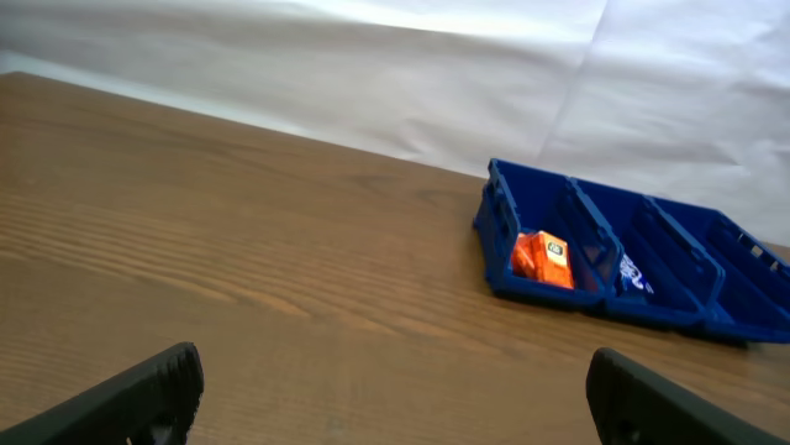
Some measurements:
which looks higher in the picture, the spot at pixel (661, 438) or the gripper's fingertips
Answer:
the gripper's fingertips
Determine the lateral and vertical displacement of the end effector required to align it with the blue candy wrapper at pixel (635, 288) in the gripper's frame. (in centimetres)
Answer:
right by 23.5 cm, down by 16.5 cm
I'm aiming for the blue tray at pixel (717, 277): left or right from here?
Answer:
right
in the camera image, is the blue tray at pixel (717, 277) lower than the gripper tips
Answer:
no
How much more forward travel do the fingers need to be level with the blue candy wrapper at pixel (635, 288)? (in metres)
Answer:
0.277 m
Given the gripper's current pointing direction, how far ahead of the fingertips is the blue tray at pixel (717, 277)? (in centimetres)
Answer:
24.7 cm
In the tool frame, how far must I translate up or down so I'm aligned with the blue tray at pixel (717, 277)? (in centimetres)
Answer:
down by 12.9 cm
